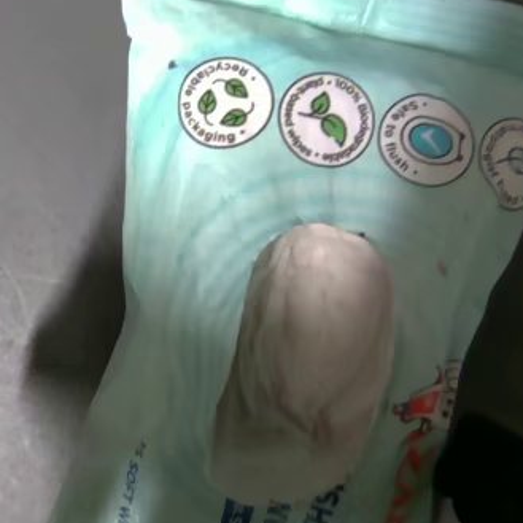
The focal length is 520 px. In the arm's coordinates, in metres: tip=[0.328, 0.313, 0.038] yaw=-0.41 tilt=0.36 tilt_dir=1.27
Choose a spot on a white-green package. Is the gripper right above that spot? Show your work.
White-green package: at (355, 102)
Where the gripper would land: (194, 408)
Error right in the image ≈ 0.026 m
Error up in the image ≈ 0.061 m
Image right, in the arm's axes = (cos(yaw), sin(yaw)) = (cos(-0.41), sin(-0.41)) = (0.917, -0.399)
Image up, in the arm's axes = (-sin(yaw), cos(yaw)) = (0.399, 0.917)
Move = error right * image right + error up * image up = 0.026 * (0.917, -0.399) + 0.061 * (0.399, 0.917) = (0.048, 0.046) m
Target = tip + move = (0.328, 0.313) + (0.048, 0.046) = (0.376, 0.359) m
Length of the move = sqrt(0.048^2 + 0.046^2) = 0.066 m
Lined up (within 0.02 m)? 0.066 >= 0.02, so no
